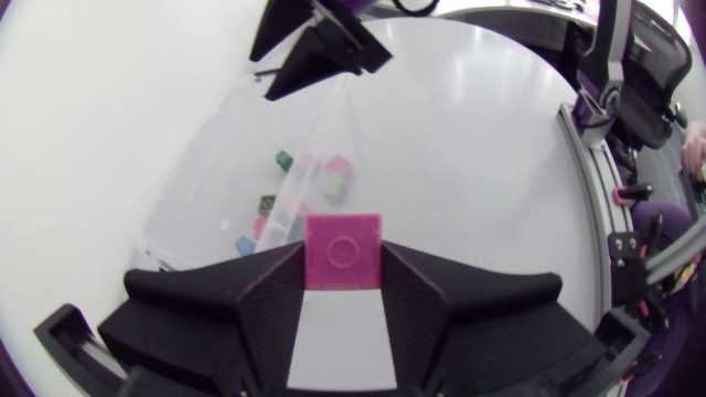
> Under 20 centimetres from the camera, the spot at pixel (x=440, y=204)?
Nope
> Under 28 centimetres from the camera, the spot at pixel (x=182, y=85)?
Nope
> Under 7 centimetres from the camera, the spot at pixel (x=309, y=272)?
Nope
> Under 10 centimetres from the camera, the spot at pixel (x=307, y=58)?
Nope
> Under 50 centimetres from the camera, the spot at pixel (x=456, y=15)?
Nope
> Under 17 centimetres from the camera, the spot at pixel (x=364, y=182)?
Nope
